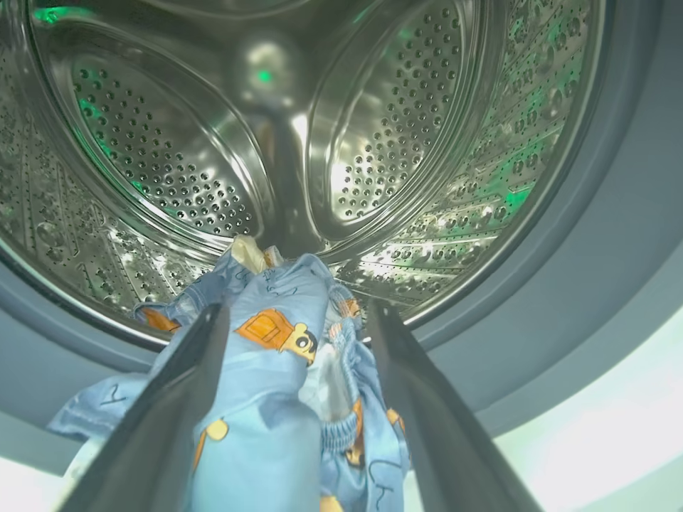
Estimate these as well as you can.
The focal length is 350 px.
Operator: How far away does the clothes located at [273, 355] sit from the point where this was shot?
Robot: 150 mm
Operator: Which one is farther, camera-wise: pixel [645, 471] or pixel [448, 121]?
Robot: Pixel [448, 121]
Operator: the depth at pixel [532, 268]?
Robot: 183 mm
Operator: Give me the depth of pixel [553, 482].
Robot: 187 mm
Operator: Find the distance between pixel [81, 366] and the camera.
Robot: 163 mm
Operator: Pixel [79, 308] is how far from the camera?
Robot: 187 mm
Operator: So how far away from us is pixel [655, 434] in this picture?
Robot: 173 mm
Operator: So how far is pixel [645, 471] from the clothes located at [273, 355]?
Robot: 192 mm
